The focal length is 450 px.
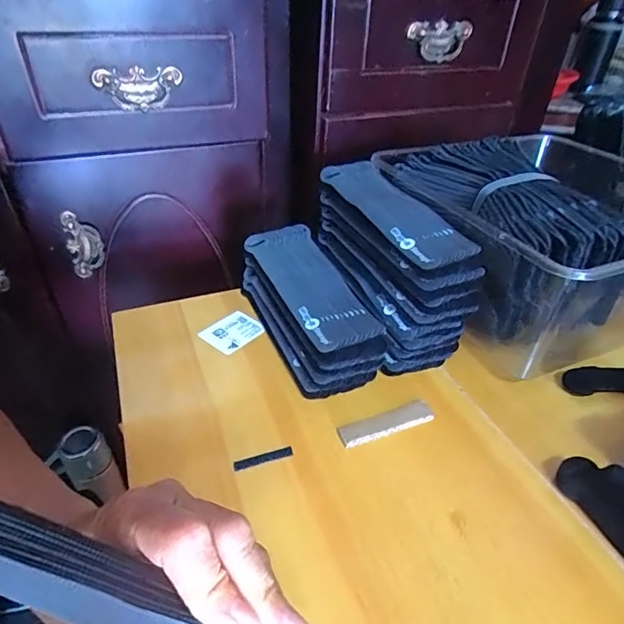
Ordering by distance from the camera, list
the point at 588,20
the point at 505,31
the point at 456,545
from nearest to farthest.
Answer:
the point at 456,545 < the point at 505,31 < the point at 588,20

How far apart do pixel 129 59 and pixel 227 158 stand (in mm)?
155

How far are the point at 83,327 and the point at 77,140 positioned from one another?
9.74 inches

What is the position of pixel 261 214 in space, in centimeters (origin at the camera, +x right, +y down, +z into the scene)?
(-7.1, -13.8, 63.3)

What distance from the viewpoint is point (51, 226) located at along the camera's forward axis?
1.775 feet

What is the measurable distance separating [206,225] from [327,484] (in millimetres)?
407

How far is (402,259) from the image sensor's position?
1.338ft

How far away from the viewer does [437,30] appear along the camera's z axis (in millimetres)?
551

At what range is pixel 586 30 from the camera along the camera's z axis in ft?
4.337

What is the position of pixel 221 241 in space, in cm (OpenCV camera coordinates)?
(-12.8, -10.0, 63.7)

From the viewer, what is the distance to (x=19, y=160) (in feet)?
1.602

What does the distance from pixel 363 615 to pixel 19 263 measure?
545 mm

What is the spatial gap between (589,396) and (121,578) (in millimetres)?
425

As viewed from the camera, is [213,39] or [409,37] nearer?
[213,39]

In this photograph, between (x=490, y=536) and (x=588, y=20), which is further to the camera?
(x=588, y=20)

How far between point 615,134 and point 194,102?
2.268 ft

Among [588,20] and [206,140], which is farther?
[588,20]

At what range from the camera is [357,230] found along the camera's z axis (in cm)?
46.5

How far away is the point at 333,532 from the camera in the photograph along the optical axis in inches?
12.36

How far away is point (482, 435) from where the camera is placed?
38.2cm

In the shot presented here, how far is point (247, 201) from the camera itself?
621 millimetres

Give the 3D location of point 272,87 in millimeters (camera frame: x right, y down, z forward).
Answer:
(-46, -265, 532)

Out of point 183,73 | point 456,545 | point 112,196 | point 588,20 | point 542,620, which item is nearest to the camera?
point 542,620
